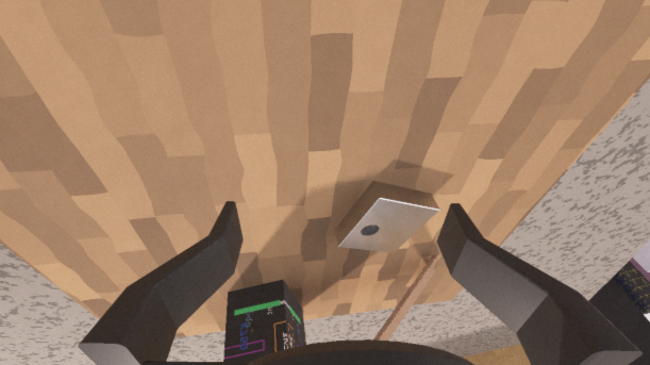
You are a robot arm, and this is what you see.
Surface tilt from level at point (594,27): 0°
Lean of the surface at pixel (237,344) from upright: 0°
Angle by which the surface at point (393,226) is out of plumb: 90°
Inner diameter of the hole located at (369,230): 1.5 cm
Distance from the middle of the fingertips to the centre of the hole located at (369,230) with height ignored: 11.1 cm
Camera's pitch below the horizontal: 42°
